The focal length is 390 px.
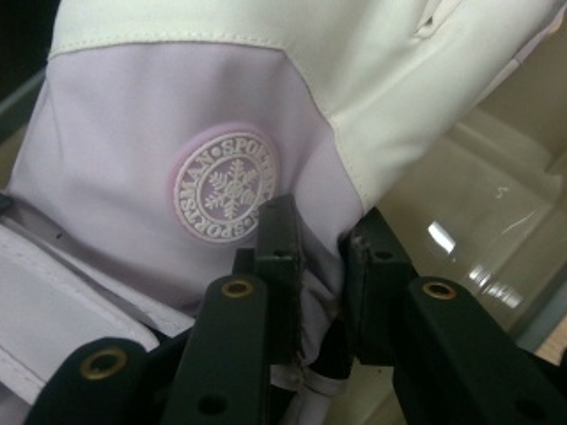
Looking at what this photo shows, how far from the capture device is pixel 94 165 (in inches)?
3.11

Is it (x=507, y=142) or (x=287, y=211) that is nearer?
(x=287, y=211)

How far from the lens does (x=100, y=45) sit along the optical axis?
71 millimetres

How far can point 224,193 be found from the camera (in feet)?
0.276

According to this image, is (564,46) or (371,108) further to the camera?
(564,46)

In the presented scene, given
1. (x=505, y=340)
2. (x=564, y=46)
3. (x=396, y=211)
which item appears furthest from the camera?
(x=396, y=211)

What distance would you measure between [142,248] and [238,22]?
5.1 centimetres

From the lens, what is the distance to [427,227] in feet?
0.628

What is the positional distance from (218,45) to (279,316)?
53mm

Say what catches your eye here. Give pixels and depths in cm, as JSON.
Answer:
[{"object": "round snowflake badge", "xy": [225, 186], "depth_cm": 8.4}]

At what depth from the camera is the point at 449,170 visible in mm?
201

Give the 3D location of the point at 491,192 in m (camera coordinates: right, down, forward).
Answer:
(0.103, -0.010, 0.192)

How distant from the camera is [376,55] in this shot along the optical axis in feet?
0.265

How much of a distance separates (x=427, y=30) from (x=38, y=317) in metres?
0.099

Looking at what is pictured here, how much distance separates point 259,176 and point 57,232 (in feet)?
0.155

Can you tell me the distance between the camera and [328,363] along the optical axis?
9.2cm

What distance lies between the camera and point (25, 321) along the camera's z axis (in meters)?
0.077

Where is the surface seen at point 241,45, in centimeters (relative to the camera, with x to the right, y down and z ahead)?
(-0.8, -3.2, 7.3)
